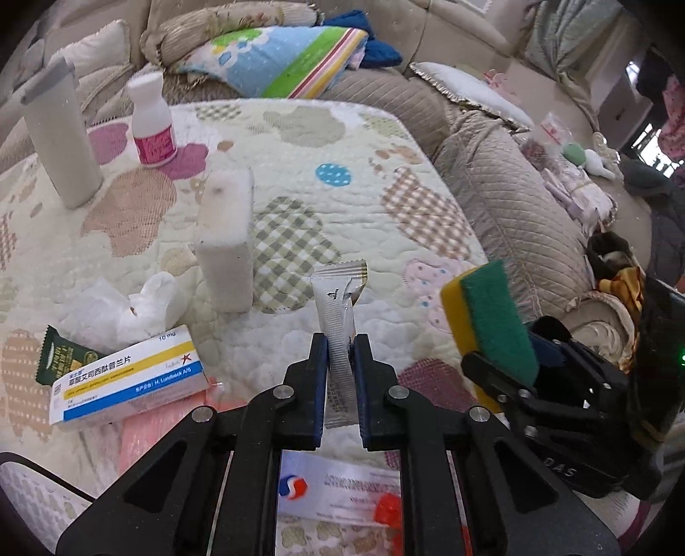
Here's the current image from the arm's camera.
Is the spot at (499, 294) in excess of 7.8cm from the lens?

Yep

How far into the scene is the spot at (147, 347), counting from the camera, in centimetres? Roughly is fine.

The camera is 13cm from the spot at (147, 347).

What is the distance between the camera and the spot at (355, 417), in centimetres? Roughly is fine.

Depth: 12cm.

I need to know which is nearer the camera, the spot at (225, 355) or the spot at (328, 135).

That's the spot at (225, 355).

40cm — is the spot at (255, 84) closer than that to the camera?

Nope

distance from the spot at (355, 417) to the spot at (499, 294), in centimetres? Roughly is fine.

The distance is about 13cm.

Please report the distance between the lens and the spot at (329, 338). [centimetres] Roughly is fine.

Maybe 12cm.

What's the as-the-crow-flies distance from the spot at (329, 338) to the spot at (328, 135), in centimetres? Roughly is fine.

Just about 30cm.

